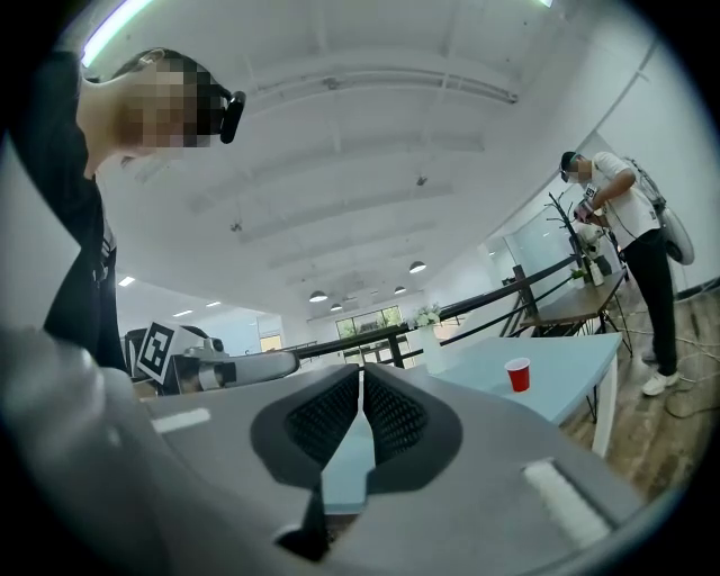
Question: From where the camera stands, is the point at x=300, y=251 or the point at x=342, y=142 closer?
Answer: The point at x=342, y=142.

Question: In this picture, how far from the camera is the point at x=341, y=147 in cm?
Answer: ~225cm.

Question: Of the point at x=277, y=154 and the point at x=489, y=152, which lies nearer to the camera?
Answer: The point at x=277, y=154.

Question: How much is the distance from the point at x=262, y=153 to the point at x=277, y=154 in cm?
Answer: ~22cm.

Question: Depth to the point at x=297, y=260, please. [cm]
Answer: ~490cm.

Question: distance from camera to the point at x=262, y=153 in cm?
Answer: ~192cm.

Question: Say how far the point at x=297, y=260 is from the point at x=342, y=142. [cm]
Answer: ~350cm.

